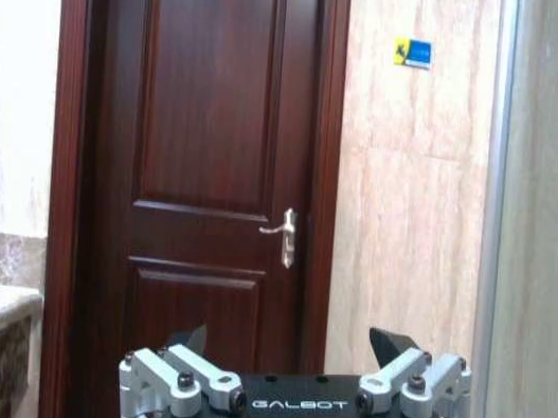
> How far into the scene is pixel [19, 166], counting from the camera?
About 37.8 inches
> What depth would a depth sensor at the camera report for pixel [322, 222]?
About 40.2 inches
> Find the real distance, not the image one, between pixel [322, 222] and pixel [407, 187].
About 11.3 inches
> Report the depth value at pixel [36, 290].
About 37.0 inches
> Between pixel [19, 166] and pixel [58, 22], how far is it?
About 13.0 inches
> So how far away from us is pixel [407, 187] in this picture?
About 42.4 inches
> What's the camera depth reading for pixel [272, 112]?
About 44.4 inches
